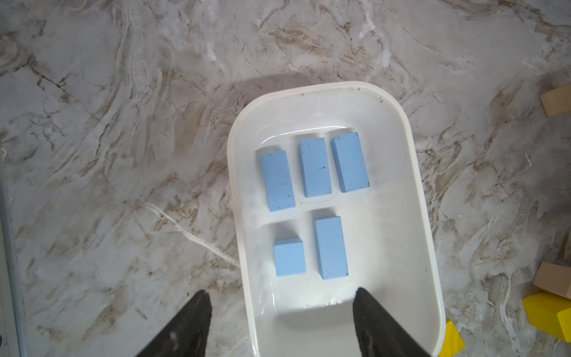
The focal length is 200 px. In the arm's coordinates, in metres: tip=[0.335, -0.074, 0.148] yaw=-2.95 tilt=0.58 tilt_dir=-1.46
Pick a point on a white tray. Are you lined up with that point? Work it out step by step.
White tray: at (417, 216)
Spot straight below the gripper: (277, 250)
Offset right in the image ≈ 0.123 m
Offset up in the image ≈ 0.031 m
Image right, in the arm's axes = (cos(yaw), sin(yaw)) = (cos(-2.95), sin(-2.95)) = (-0.982, -0.190)
Image up, in the arm's axes = (-sin(yaw), cos(yaw)) = (0.190, -0.982)
Move = offset right × image right + offset up × image up = 0.123 × (-0.982, -0.190) + 0.031 × (0.190, -0.982) = (-0.115, -0.054) m
Target = tip + move = (0.335, -0.074) + (-0.115, -0.054) = (0.220, -0.128) m
Length of the move = √((-0.115)² + (-0.054)²) = 0.127 m
Lined up (within 0.02 m)? 0.127 ≥ 0.02, so no
